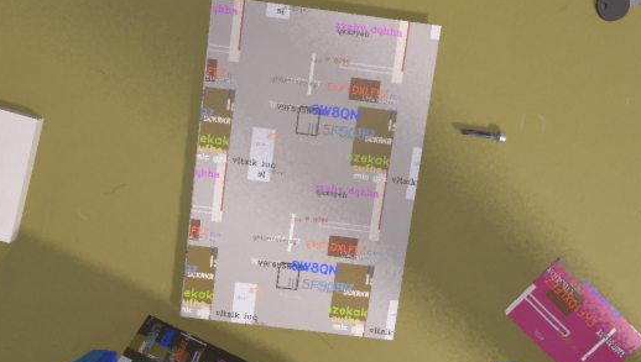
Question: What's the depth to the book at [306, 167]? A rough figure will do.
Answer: 14 in

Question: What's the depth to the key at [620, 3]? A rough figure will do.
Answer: 14 in

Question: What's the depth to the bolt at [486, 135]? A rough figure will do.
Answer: 14 in

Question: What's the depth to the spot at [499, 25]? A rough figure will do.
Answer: 14 in

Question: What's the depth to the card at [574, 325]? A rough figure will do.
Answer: 15 in

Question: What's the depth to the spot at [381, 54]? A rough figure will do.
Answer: 13 in

